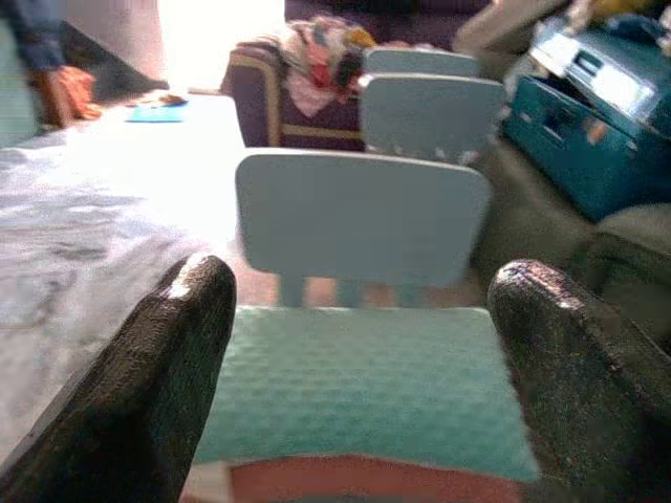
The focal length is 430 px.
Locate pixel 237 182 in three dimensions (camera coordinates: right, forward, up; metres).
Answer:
(-0.155, 0.630, 0.099)

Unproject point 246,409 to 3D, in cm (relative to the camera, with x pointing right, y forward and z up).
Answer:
(-11.4, 50.8, -19.2)

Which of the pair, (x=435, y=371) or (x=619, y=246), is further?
(x=619, y=246)

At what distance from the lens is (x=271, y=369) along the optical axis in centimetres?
54.1

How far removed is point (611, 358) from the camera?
0.07 m

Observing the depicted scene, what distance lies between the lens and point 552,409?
0.08 meters

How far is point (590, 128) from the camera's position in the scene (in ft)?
2.98

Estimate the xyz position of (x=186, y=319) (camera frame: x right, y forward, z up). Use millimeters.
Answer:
(-27, 72, -12)

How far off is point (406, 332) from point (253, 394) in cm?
22.3

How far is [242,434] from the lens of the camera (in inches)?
19.67

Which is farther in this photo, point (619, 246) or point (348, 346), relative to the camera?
point (619, 246)

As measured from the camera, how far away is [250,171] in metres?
0.62

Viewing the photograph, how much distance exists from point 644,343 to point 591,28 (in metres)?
1.27

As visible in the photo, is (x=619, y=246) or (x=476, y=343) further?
(x=619, y=246)

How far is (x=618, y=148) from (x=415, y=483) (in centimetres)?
72.4

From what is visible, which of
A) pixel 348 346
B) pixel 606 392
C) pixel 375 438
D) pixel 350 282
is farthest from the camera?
pixel 350 282

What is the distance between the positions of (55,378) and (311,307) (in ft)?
2.66

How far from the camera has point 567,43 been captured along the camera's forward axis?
1.07 m

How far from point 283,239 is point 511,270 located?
583 mm

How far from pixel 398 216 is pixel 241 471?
16.02 inches

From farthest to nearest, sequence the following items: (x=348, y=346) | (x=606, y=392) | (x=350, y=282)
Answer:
(x=350, y=282) → (x=348, y=346) → (x=606, y=392)

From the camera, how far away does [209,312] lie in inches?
3.20

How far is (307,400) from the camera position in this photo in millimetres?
512
